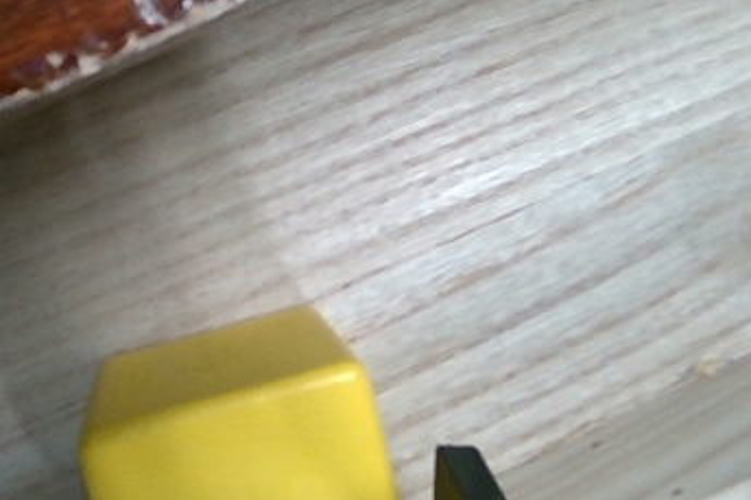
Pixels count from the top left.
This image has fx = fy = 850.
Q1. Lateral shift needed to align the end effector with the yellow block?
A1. Right 8 mm

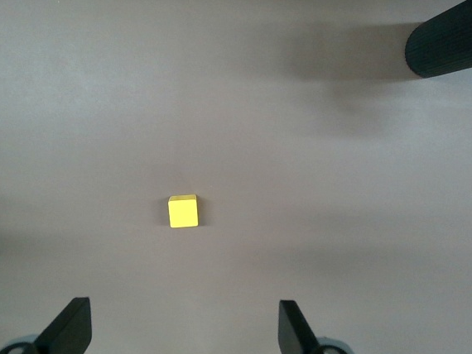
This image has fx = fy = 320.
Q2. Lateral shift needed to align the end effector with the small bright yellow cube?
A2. Left 31 mm

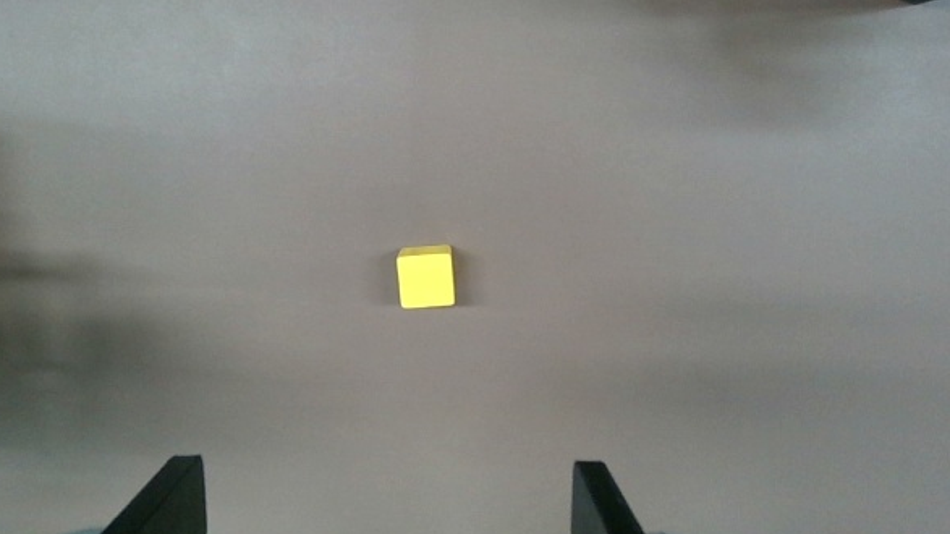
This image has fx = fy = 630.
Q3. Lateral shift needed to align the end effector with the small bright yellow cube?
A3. Right 3 mm

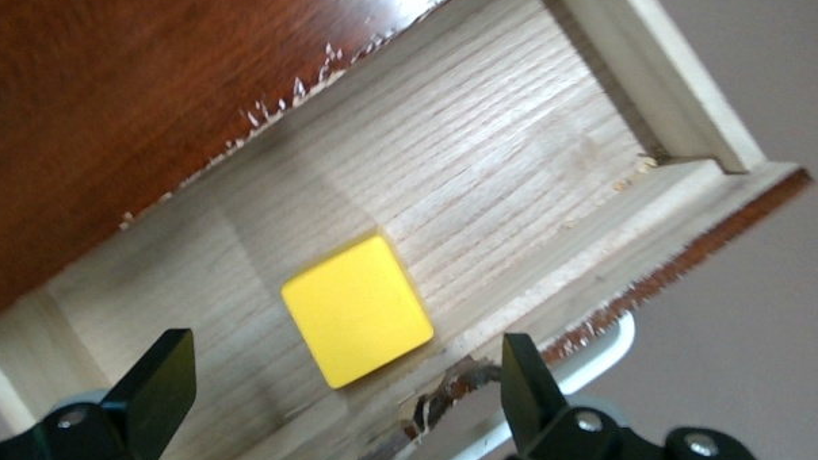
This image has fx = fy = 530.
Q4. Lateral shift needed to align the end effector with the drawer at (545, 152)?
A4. Right 93 mm

